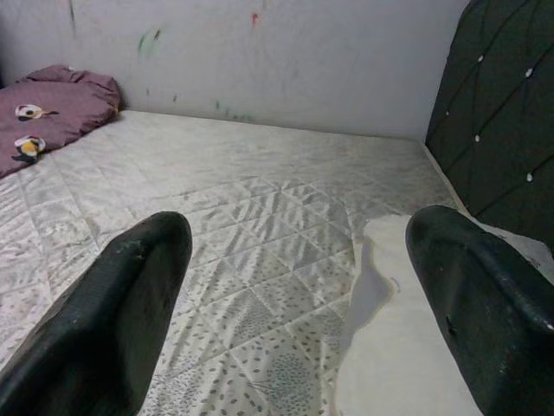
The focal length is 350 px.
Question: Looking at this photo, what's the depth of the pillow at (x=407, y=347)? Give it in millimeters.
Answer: About 369 mm.

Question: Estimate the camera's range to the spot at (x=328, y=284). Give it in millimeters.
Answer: About 651 mm.

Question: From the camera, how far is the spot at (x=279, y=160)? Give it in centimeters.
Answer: About 109 cm.

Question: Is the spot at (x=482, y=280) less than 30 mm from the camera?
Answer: No.

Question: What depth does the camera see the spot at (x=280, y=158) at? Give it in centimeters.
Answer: About 111 cm.

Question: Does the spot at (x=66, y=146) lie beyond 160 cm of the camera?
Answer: No.

